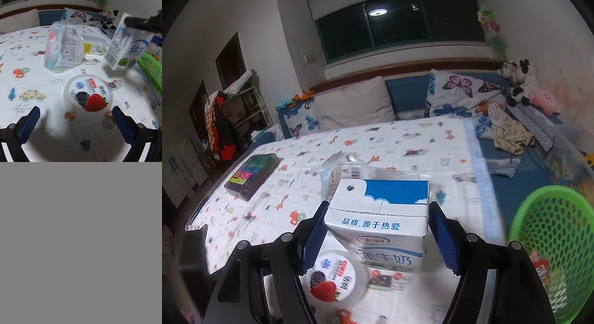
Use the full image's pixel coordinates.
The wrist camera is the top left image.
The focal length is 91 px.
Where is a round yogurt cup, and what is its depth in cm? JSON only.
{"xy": [88, 93], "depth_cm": 15.5}
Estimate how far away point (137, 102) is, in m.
0.172
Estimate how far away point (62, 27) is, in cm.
17.6
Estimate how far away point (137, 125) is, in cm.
6.3
